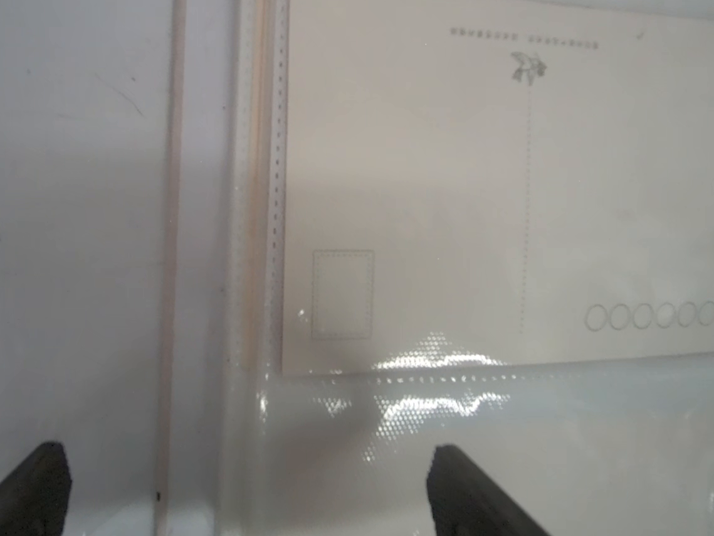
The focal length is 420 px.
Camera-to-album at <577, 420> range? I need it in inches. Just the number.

5.8

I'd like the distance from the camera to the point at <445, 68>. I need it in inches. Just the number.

4.7

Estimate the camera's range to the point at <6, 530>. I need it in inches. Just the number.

2.5

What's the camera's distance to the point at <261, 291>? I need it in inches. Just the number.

4.3

